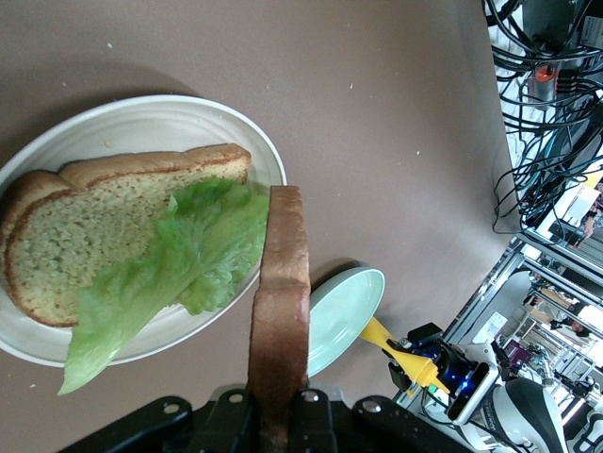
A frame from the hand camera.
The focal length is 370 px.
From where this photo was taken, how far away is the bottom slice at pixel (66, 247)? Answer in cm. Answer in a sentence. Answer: The estimated depth of the bottom slice at pixel (66, 247) from the camera is 19.1 cm.
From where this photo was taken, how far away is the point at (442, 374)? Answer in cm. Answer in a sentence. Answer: The estimated depth of the point at (442, 374) from the camera is 59.3 cm.
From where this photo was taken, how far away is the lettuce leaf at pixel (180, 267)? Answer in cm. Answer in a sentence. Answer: The estimated depth of the lettuce leaf at pixel (180, 267) from the camera is 22.0 cm.
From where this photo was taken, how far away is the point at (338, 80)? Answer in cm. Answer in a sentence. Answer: The estimated depth of the point at (338, 80) from the camera is 29.2 cm.
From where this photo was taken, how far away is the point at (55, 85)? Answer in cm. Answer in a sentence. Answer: The estimated depth of the point at (55, 85) from the camera is 17.0 cm.
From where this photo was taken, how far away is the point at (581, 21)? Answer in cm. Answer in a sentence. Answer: The estimated depth of the point at (581, 21) from the camera is 42.6 cm.
